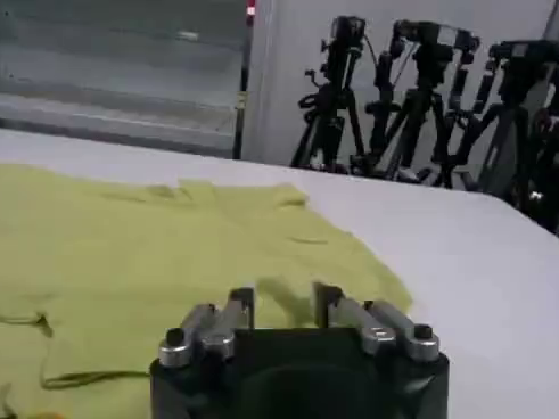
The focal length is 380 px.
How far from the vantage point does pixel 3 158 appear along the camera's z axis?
465mm

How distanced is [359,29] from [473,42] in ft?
1.38

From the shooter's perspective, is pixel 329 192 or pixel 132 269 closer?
pixel 132 269

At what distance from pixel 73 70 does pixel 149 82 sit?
0.27 m

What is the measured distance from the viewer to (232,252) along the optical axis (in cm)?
33.1

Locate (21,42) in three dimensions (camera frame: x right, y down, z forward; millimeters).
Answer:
(-880, -566, 1275)

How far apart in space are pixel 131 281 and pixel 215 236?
0.10 m

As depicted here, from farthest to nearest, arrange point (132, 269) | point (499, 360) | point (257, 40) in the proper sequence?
1. point (257, 40)
2. point (132, 269)
3. point (499, 360)

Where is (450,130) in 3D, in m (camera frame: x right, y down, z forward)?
(0.549, -0.254, 1.216)

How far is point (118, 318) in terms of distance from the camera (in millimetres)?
236

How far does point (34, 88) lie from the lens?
122.2 centimetres

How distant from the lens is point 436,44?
41.37 inches

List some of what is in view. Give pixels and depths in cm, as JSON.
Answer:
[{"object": "shirt", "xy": [79, 240], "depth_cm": 31.6}]

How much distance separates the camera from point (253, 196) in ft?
1.50

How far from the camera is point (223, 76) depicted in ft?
4.30

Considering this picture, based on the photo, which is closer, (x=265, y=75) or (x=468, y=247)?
(x=468, y=247)

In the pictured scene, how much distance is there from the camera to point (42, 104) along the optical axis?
105.3 cm

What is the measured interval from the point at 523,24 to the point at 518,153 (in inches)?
24.83
